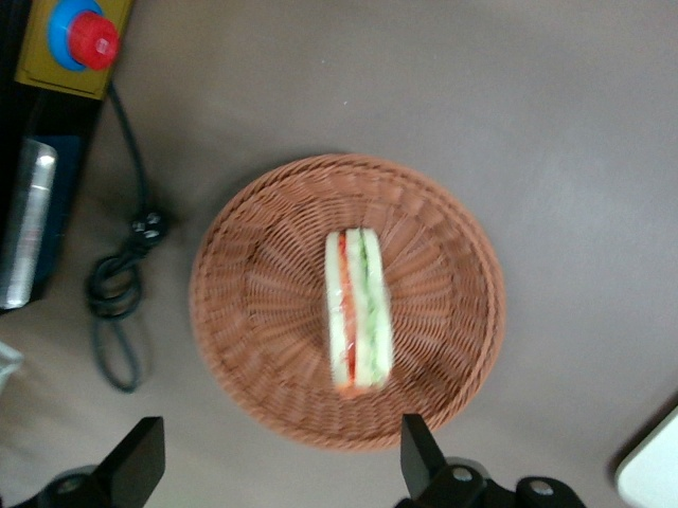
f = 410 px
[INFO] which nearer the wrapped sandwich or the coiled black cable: wrapped sandwich
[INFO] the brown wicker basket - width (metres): 0.290
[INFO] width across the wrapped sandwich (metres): 0.051
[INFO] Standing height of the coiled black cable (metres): 0.030
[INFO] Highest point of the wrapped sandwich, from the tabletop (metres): 0.132
